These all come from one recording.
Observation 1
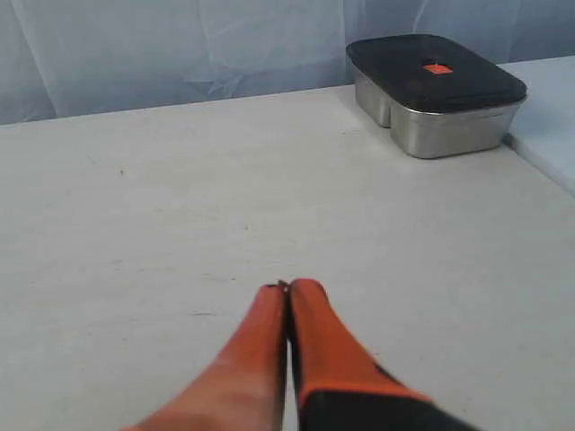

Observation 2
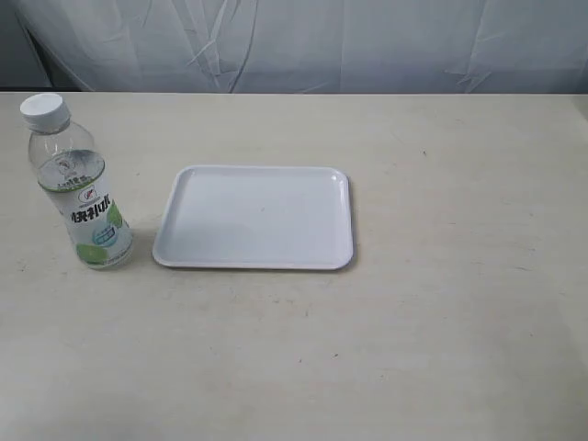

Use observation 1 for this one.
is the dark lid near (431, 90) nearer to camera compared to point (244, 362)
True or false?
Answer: False.
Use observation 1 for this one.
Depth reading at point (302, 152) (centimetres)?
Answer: 54.0
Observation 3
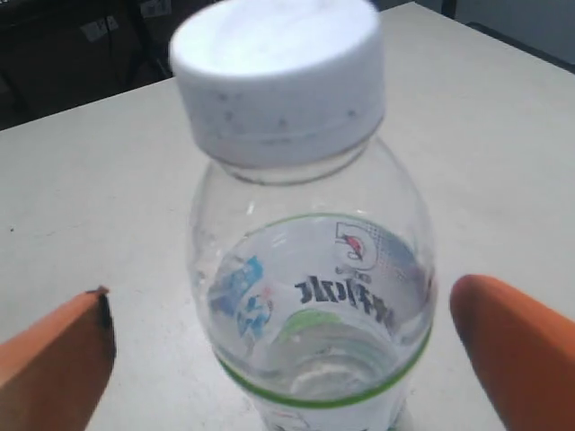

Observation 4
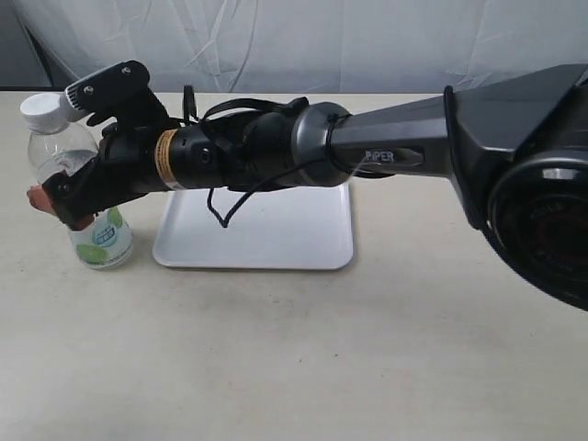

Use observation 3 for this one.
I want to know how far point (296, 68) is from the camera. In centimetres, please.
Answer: 6.9
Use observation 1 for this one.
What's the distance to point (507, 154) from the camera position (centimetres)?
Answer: 51.5
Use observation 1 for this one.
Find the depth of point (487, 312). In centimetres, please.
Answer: 33.3
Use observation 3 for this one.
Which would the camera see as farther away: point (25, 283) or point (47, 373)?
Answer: point (25, 283)
